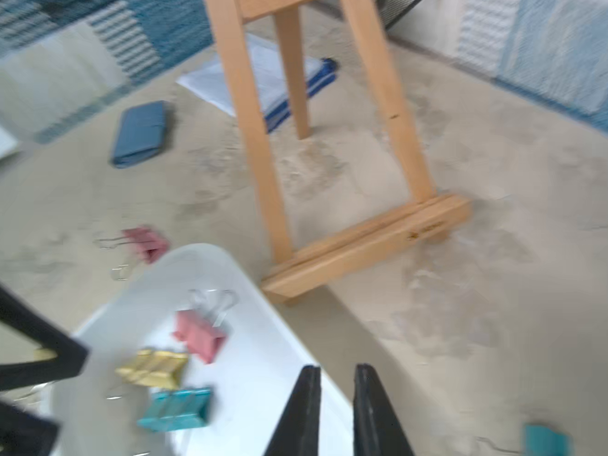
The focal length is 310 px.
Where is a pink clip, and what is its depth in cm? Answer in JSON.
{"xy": [202, 339], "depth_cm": 28.5}
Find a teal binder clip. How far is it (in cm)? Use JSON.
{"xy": [178, 409], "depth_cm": 25.6}
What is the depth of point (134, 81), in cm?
61.0
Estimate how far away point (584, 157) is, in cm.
34.4
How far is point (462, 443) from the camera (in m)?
0.23
